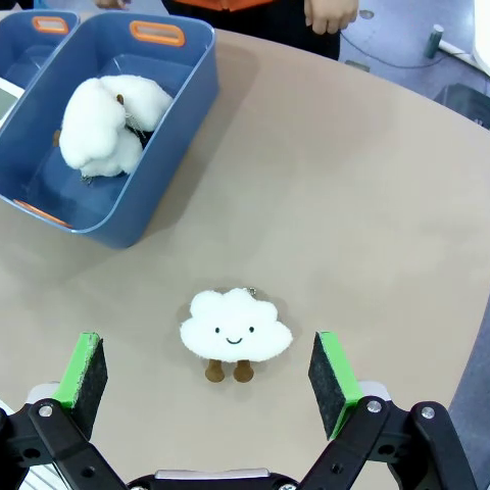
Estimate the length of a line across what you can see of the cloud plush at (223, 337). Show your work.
True size ≈ 8.6 cm
Endpoints: (197, 355), (272, 304)
Apparent size = √((272 - 197)² + (355 - 304)²) = 91 px
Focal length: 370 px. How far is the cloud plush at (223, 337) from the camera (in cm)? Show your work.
Depth = focal length × true size / apparent size = 370 × 8.6 / 91 = 35.0 cm
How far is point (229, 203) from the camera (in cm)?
40.9
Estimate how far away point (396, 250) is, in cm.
35.8
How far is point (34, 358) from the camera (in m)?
0.414
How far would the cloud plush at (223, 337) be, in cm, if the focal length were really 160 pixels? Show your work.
Depth = focal length × true size / apparent size = 160 × 8.6 / 91 = 15.1 cm
